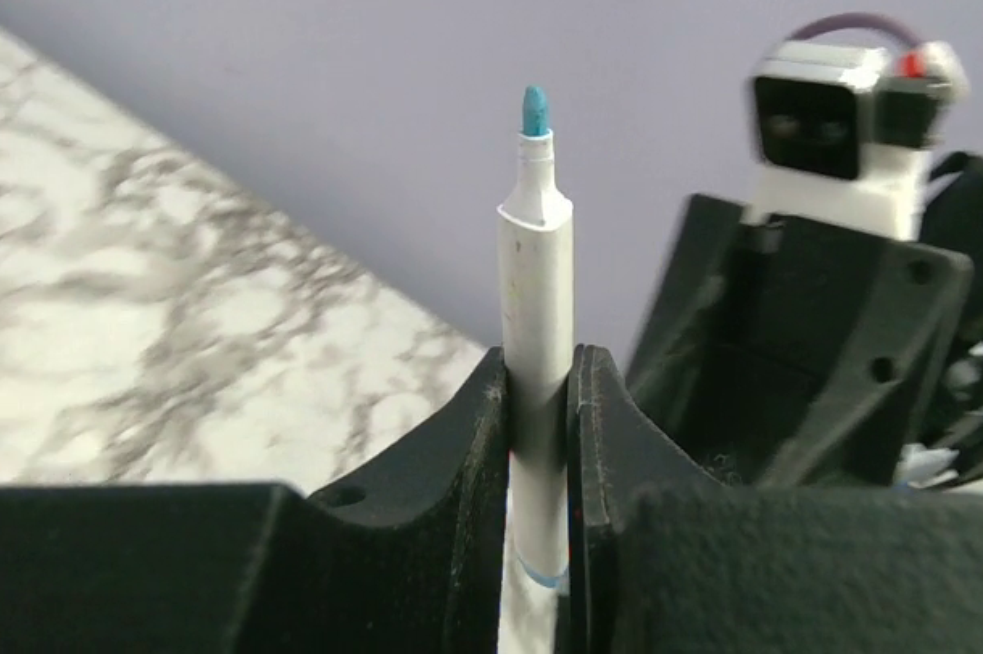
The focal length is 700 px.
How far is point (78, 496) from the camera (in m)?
0.033
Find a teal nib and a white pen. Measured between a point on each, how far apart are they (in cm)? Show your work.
Teal nib: pixel (535, 121), depth ~ 10.7 cm
White pen: pixel (535, 210), depth ~ 11.1 cm
Gap across the image ~ 1.3 cm
Depth gap = 11.1 - 10.7 = 0.4 cm
Straight-line distance = sqrt(gap across the image**2 + depth gap**2) = sqrt(1.3**2 + 0.4**2) = 1.4 cm
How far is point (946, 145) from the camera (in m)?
0.677
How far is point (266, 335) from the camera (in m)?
0.563
